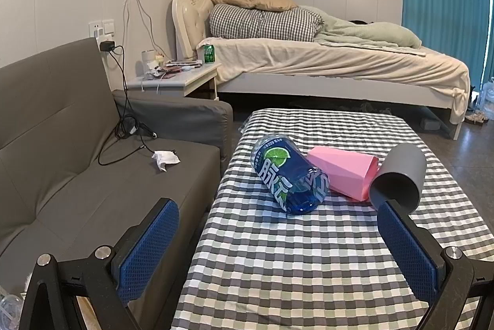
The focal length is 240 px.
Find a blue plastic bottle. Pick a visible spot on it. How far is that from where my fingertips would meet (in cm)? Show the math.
Where the fingertips would meet: pixel (276, 195), depth ≈ 13.1 cm
Blue plastic bottle: pixel (296, 183), depth ≈ 26.7 cm
Ahead = object depth - fingertip depth = 26.7 - 13.1 = 13.6 cm
Right of the fingertips ≈ 2.2 cm
Down from the fingertips ≈ 2.3 cm
Total distance = sqrt(ahead^2 + right^2 + down^2) = sqrt(13.6^2 + 2.2^2 + 2.3^2) = 14.0 cm
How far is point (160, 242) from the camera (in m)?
0.085
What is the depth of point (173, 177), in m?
0.678
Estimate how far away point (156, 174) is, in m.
0.683
